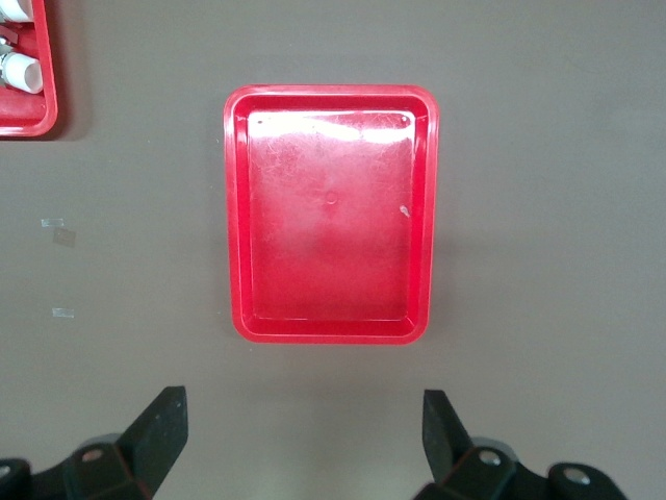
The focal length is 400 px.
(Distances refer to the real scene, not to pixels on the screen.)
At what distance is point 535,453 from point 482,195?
1.316 ft

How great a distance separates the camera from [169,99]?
518 millimetres

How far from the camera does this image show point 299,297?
565 mm

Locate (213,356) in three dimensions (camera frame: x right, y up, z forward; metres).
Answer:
(-0.178, -0.153, 0.586)

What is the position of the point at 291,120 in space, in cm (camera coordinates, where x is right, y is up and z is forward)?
(-5.6, 16.9, 51.8)

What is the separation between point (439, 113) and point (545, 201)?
7.23 inches

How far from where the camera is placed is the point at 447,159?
1.715ft

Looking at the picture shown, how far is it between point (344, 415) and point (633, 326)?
1.408ft

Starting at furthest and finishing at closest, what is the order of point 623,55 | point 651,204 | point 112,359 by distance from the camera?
point 112,359
point 651,204
point 623,55

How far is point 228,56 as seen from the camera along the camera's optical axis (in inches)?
19.90

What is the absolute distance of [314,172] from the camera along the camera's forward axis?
53.1cm

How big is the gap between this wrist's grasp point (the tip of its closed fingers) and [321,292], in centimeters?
39.9

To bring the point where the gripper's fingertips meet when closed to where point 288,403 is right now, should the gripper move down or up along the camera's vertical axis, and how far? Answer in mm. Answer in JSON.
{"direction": "down", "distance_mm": 166}

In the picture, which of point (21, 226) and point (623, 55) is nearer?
point (623, 55)

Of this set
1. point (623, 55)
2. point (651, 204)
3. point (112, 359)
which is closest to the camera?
point (623, 55)

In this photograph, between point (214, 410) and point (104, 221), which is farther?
point (214, 410)

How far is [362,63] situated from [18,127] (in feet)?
1.450

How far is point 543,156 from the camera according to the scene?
0.519 m

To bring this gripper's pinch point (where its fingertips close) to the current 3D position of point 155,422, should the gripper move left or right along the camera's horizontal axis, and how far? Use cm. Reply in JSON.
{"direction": "left", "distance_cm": 4.5}

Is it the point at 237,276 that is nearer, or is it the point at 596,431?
the point at 237,276

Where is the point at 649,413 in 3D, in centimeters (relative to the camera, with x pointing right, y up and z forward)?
(46.0, -23.6, 58.5)

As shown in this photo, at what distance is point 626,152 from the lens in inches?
20.29

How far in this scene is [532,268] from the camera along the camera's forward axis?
54.8 centimetres

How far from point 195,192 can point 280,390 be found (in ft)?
1.011

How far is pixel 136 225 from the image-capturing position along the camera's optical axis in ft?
1.811

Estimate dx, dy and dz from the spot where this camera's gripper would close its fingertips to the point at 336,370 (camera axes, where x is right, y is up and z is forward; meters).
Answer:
(0.012, -0.113, 0.421)

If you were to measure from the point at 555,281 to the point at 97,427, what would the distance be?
0.710m
